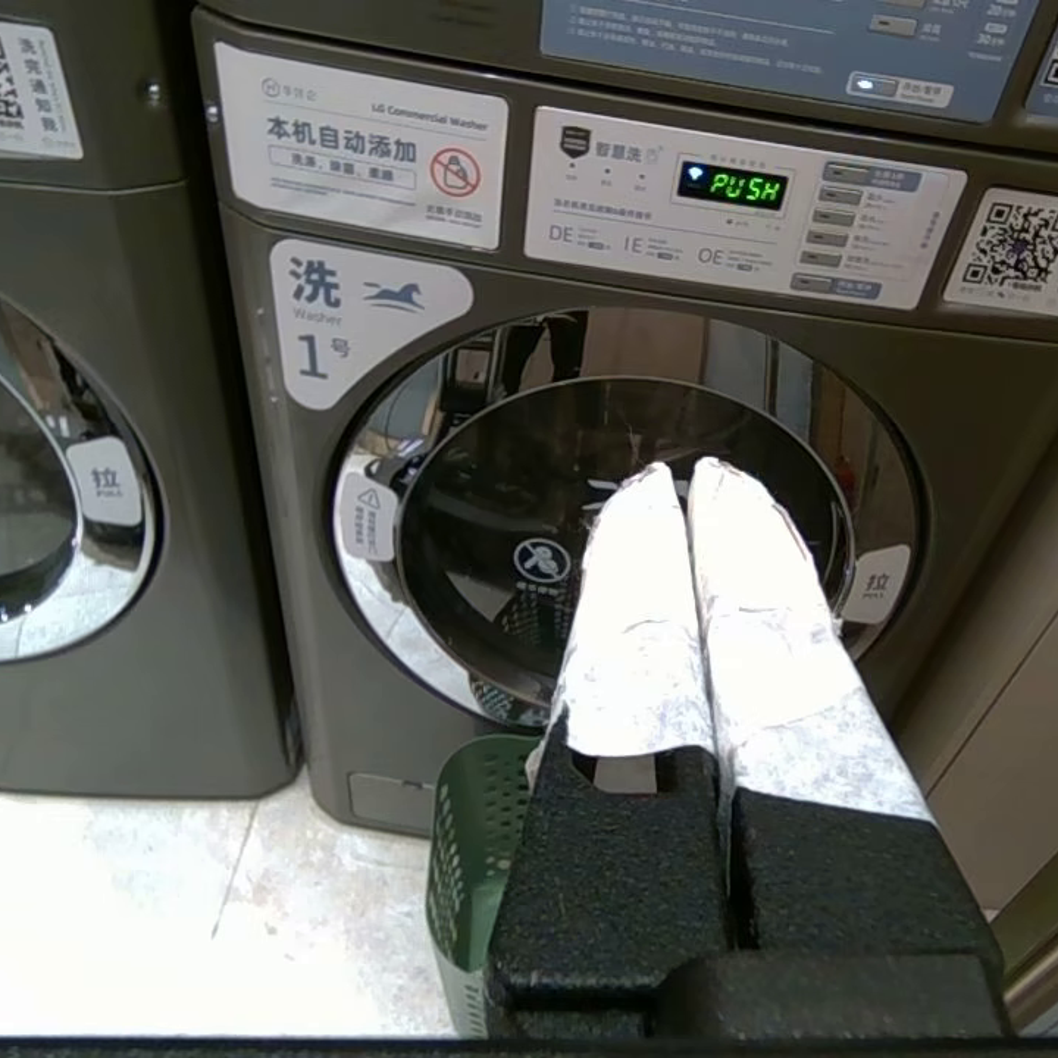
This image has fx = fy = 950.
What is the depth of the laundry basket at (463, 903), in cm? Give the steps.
True span ≈ 27.7 cm
Endpoints: (448, 999), (491, 737)
Span in pixels = √((491 - 448)² + (999 - 737)²) = 266 px
Distance from the camera = focal length × true span / span in pixels = 950 × 27.7 / 266 = 98.9 cm
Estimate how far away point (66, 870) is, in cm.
116.9
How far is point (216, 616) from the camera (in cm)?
100.2
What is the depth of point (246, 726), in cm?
115.2
